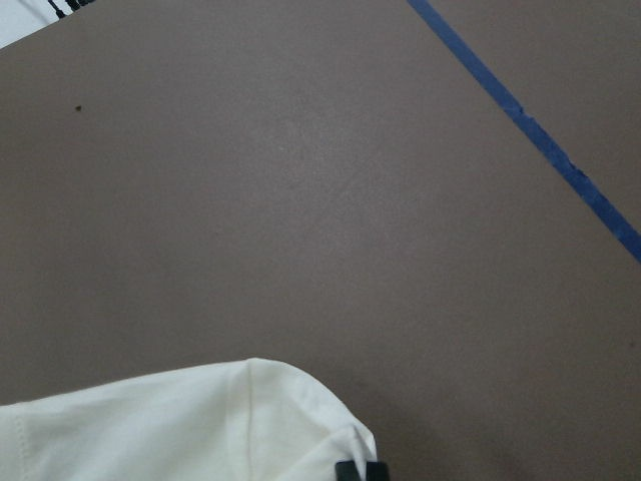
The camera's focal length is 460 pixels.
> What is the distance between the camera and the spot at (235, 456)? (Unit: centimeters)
about 20.1 centimeters
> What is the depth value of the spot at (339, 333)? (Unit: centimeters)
about 22.2 centimeters
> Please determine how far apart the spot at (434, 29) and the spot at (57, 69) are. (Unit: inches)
about 9.4 inches
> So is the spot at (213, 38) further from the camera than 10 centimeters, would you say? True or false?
true
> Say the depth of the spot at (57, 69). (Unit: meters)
about 0.298 meters
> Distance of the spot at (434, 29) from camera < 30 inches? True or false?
true
